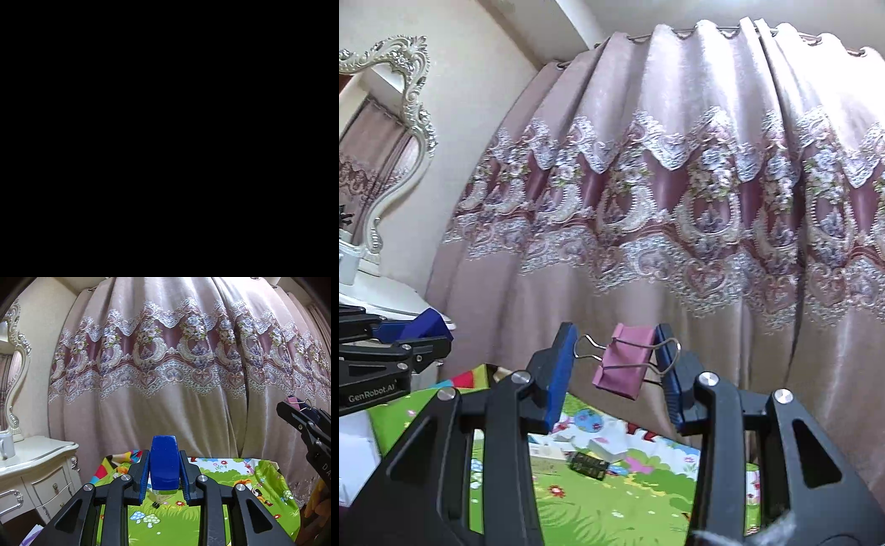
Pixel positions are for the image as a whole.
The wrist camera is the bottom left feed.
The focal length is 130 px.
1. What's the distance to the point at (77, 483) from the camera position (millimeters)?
507 mm.
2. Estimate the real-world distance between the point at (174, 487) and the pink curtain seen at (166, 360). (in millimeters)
676 mm.
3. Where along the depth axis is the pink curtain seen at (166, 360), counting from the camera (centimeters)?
64.7 cm.
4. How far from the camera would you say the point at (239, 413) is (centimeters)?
63.5 cm.
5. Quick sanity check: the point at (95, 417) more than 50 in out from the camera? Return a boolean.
False
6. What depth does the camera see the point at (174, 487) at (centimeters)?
8.9 cm.
